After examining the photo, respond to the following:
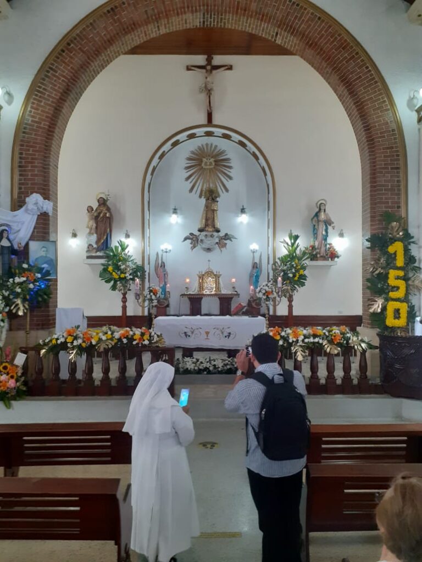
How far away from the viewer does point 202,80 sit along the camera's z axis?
41.9 ft

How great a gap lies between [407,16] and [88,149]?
8.56 metres

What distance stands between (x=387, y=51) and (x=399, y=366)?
5.58 m

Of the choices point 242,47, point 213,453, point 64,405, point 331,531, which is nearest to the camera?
point 331,531

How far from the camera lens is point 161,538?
10.8 ft

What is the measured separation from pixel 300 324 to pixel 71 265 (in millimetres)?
6590

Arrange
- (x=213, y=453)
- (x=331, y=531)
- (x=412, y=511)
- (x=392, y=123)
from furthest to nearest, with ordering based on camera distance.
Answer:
1. (x=392, y=123)
2. (x=213, y=453)
3. (x=331, y=531)
4. (x=412, y=511)

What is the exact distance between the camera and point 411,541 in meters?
1.50

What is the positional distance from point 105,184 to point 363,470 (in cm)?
1110

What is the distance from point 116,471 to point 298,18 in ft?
27.0

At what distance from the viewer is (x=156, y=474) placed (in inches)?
129

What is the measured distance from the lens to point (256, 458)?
2.96m

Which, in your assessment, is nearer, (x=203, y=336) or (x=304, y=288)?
(x=203, y=336)

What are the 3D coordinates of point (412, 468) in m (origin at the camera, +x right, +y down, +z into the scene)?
(1.54, 1.43, 3.47)

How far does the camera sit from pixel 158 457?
330cm

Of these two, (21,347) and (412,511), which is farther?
(21,347)

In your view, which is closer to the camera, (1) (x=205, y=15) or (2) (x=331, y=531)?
(2) (x=331, y=531)

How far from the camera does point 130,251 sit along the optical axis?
1284 cm

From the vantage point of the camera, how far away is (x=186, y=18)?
347 inches

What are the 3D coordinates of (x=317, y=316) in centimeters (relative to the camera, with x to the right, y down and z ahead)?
(295, 100, 1263)

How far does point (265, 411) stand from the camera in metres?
2.81

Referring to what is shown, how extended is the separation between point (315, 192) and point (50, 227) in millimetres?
7600

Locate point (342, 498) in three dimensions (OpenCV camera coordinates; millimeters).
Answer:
(983, 1623, 3395)
